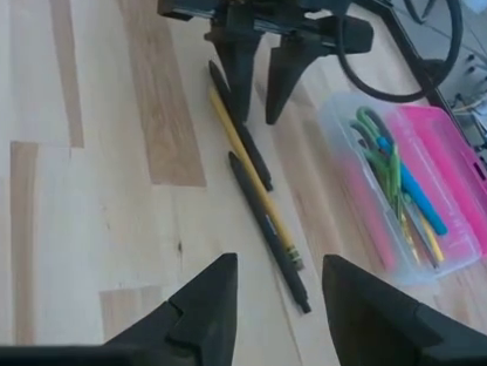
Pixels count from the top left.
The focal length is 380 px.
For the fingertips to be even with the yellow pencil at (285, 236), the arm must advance 0.192m.
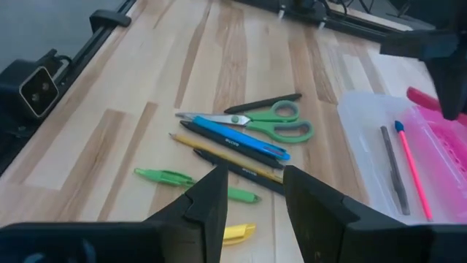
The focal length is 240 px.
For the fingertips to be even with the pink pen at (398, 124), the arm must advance 0.285m.
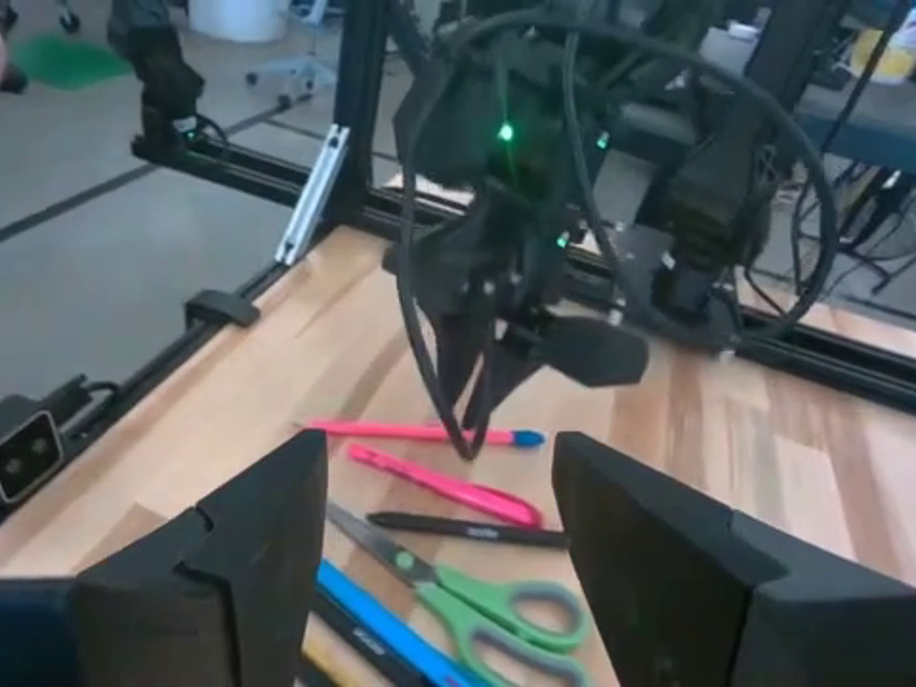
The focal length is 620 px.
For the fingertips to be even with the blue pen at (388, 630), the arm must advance 0.156m.
